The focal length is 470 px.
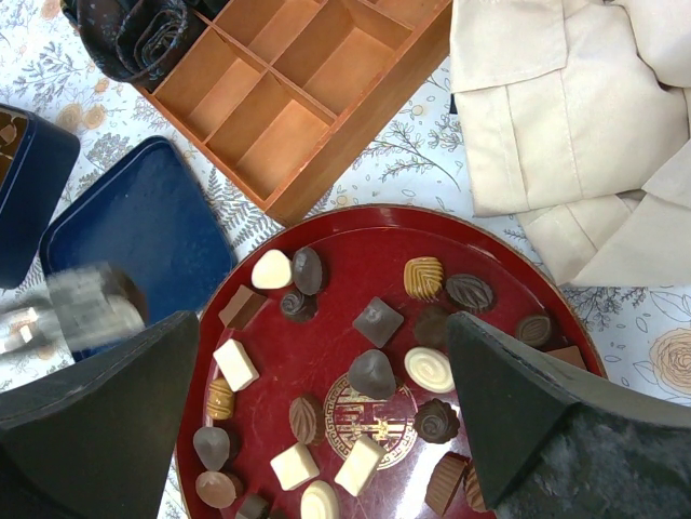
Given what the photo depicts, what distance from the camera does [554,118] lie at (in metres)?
0.30

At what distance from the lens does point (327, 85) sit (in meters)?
0.41

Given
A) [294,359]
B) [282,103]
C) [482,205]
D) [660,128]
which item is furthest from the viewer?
[282,103]

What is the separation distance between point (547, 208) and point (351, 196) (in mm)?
145

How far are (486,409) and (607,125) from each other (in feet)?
0.80

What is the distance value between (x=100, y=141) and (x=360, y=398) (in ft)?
1.27

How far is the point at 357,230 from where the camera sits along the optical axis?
0.36 meters

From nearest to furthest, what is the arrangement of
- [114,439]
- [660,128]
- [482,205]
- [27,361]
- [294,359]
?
1. [114,439]
2. [660,128]
3. [482,205]
4. [294,359]
5. [27,361]

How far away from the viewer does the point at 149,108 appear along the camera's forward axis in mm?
476

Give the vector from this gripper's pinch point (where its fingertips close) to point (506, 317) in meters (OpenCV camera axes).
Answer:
(0.114, 0.018, 0.165)

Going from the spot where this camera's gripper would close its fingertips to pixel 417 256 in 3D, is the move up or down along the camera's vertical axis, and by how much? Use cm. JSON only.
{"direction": "up", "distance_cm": 2.2}

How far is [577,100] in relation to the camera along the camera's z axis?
0.29m

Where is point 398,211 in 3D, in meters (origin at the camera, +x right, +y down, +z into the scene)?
(0.038, -0.035, 0.341)

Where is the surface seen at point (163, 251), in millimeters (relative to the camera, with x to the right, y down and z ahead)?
(-169, -7, 424)

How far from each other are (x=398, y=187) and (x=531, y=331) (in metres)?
0.14

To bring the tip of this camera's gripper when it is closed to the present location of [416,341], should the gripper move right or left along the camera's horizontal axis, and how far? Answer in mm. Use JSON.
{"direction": "right", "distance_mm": 56}

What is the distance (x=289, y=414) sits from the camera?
335 millimetres

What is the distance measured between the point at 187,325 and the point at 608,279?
24.7 cm

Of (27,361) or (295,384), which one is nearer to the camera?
(295,384)

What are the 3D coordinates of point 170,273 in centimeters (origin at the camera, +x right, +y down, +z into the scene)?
(-16.0, 1.2, 41.6)

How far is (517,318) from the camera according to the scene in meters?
0.31

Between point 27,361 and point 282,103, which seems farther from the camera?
point 27,361

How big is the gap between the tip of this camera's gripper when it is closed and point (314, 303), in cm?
21.2

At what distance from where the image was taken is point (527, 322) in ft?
1.00

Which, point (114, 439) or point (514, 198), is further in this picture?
point (514, 198)

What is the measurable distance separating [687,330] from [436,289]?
150 millimetres

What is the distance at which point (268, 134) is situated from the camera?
41.4 centimetres
